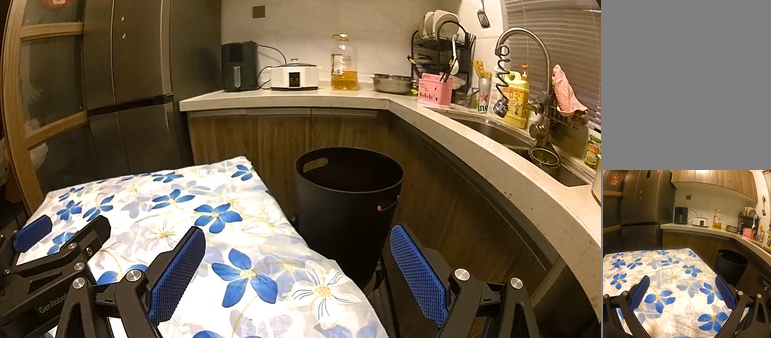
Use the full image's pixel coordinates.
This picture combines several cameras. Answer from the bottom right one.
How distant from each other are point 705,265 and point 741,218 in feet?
4.821

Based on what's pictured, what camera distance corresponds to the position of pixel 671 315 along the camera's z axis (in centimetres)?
18.2

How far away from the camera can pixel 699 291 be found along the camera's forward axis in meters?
0.285

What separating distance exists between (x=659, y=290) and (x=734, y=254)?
55.4cm

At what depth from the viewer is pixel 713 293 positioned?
0.278 meters

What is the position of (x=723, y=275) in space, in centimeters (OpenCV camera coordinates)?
(21.0, 12.5, 41.9)

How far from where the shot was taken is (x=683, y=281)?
323 mm

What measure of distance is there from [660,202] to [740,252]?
113.0cm

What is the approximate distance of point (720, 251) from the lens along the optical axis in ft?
1.735

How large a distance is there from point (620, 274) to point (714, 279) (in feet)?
1.475

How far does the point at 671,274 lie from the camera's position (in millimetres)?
351

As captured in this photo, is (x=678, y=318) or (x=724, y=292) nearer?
(x=724, y=292)

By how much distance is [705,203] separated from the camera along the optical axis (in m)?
1.264

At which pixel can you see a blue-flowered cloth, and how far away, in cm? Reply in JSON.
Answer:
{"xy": [659, 273], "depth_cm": 34.4}

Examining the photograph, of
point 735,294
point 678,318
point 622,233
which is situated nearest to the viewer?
point 735,294

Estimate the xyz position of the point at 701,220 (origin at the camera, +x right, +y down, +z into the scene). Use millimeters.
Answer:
(221, -509, 1110)

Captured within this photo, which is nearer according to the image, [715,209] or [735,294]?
[735,294]

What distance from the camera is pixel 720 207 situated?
1248 mm
